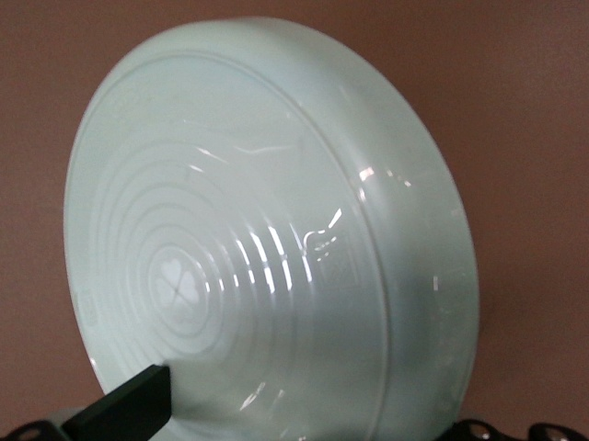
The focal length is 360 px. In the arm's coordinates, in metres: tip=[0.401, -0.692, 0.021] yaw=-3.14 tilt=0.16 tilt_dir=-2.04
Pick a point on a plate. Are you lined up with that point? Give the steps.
Plate: pixel (269, 243)
Spot straight below the gripper: (274, 359)
Error right in the image ≈ -0.001 m
Error up in the image ≈ 0.054 m
Image right, in the arm's axes = (cos(yaw), sin(yaw)) = (cos(-3.14), sin(-3.14)) = (-1.000, -0.002)
Image up, in the arm's axes = (-sin(yaw), cos(yaw)) = (0.002, -1.000)
Move = error right · image right + error up · image up = -0.001 · (-1.000, -0.002) + 0.054 · (0.002, -1.000) = (0.001, -0.054) m
New position = tip + move = (0.401, -0.692) + (0.001, -0.054) = (0.402, -0.746) m
Length of the move = √(0.001² + (-0.054)²) = 0.054 m
Lined up (within 0.02 m)? 0.054 ≥ 0.02, so no
